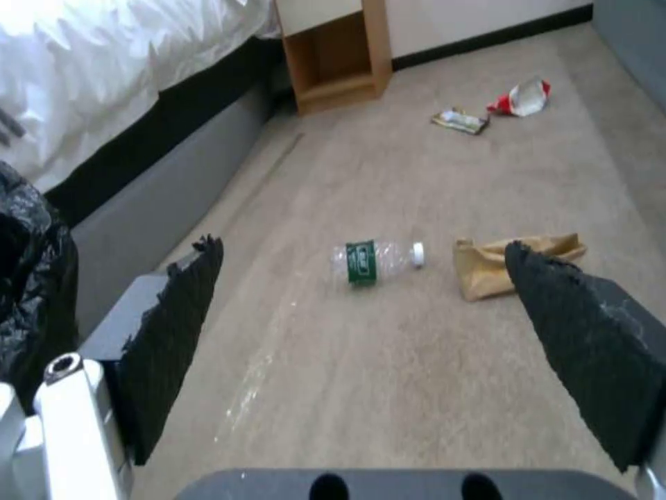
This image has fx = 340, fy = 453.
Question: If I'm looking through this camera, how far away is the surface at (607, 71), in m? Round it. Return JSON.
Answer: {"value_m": 1.01}

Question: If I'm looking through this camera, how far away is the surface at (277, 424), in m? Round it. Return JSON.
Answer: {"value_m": 0.51}

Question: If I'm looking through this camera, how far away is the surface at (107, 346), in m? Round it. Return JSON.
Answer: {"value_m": 0.08}

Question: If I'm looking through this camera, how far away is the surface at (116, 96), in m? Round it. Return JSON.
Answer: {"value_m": 0.82}

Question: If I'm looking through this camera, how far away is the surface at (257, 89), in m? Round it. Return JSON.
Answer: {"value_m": 1.61}

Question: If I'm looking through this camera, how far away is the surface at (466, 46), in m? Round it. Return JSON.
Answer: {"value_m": 1.56}

